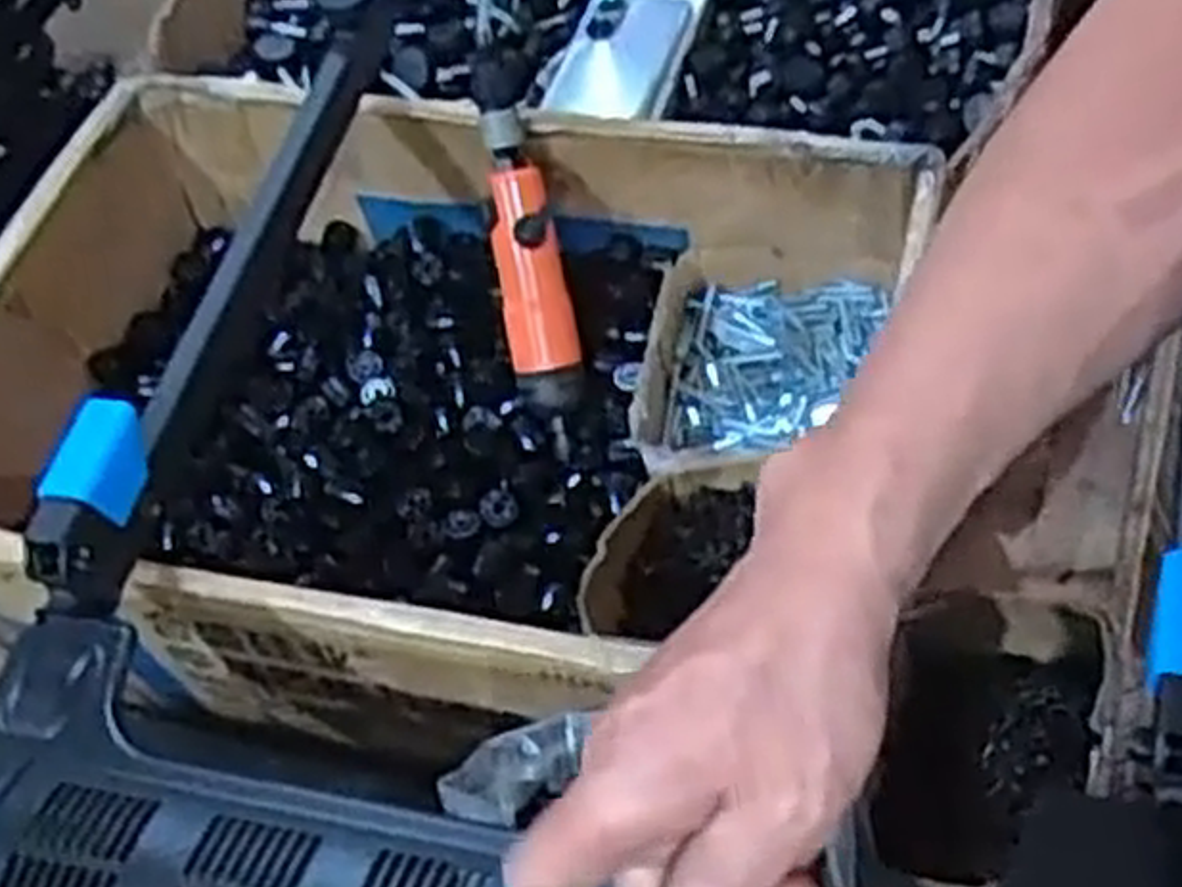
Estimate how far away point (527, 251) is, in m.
0.853
